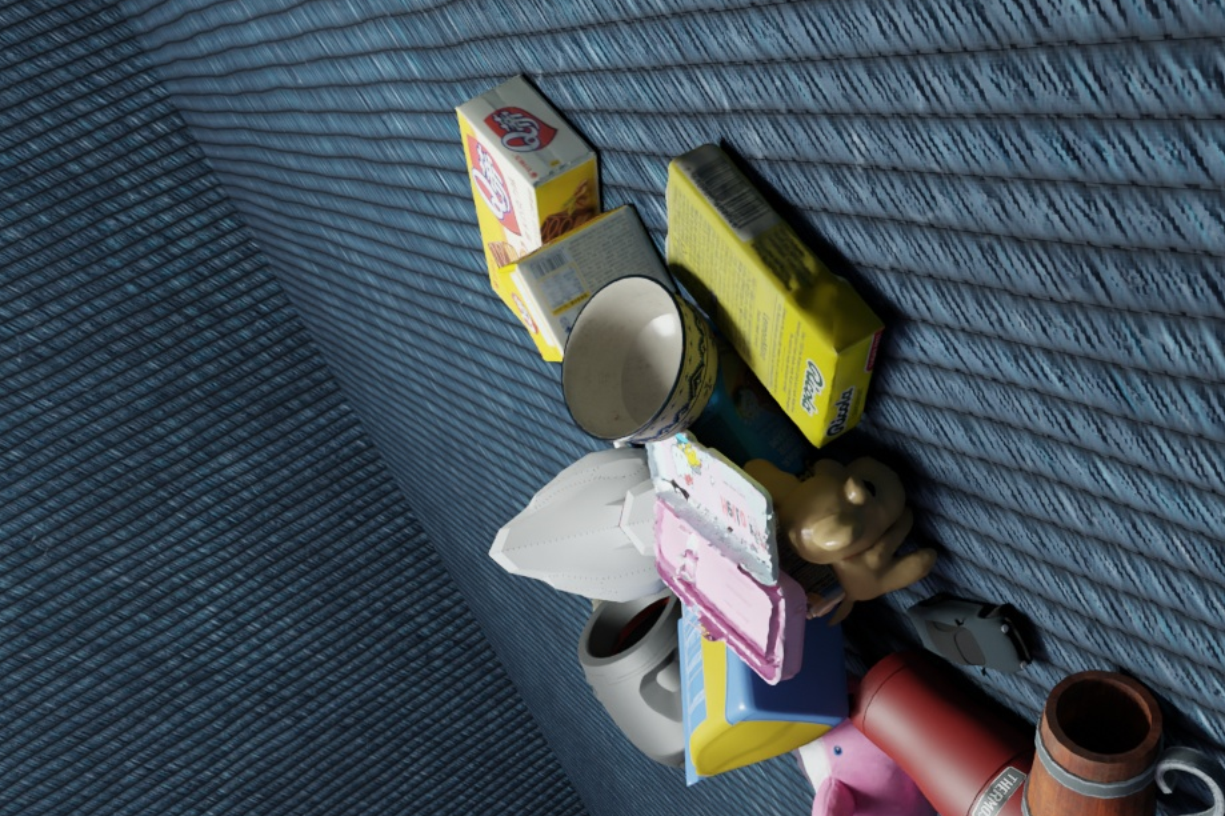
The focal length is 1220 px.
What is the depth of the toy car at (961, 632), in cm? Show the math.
Opposite edges: (906, 614), (1028, 637)
Real span: about 8.5 cm
Span in the image = sqrt((1028 - 906)^2 + (637 - 614)^2) = 124 px
Distance = focal length * real span / span in the image = 1220 * 8.5 / 124 = 83.6 cm
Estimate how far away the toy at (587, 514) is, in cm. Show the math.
Opposite edges: (489, 549), (655, 548)
Real span: about 15.0 cm
Span in the image = sqrt((655 - 489)^2 + (549 - 548)^2) = 166 px
Distance = focal length * real span / span in the image = 1220 * 15.0 / 166 = 110.2 cm
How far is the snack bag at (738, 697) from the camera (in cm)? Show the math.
Opposite edges: (690, 606), (690, 785)
Real span: about 14.7 cm
Span in the image = 785 - 606 = 179 px
Distance = focal length * real span / span in the image = 1220 * 14.7 / 179 = 100.2 cm
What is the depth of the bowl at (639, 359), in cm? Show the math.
Opposite edges: (637, 275), (637, 443)
Real span: about 11.6 cm
Span in the image = 443 - 275 = 168 px
Distance = focal length * real span / span in the image = 1220 * 11.6 / 168 = 84.2 cm
